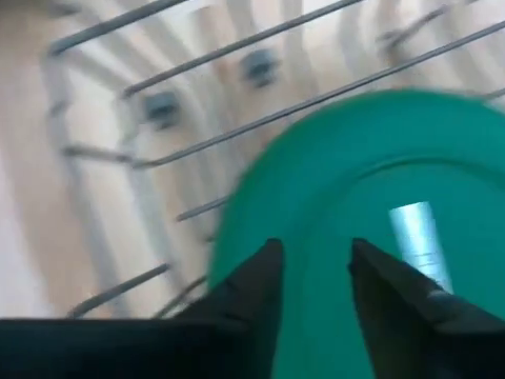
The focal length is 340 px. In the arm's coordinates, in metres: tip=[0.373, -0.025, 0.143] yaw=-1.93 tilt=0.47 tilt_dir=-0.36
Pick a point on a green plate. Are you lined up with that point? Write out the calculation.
Green plate: pixel (452, 190)
Spot straight below the gripper: (306, 241)
Error right in the picture ≈ 0.077 m
Error up in the picture ≈ 0.026 m
Picture right, in the arm's axes = (cos(yaw), sin(yaw)) = (cos(-1.93), sin(-1.93)) = (-0.352, -0.936)
Picture up, in the arm's axes = (-sin(yaw), cos(yaw)) = (0.936, -0.352)
Move = error right × picture right + error up × picture up = 0.077 × (-0.352, -0.936) + 0.026 × (0.936, -0.352) = (-0.003, -0.081) m
New position = tip + move = (0.373, -0.025) + (-0.003, -0.081) = (0.370, -0.106) m
Length of the move = √((-0.003)² + (-0.081)²) = 0.081 m
Lined up (within 0.02 m)? 0.081 ≥ 0.02, so no
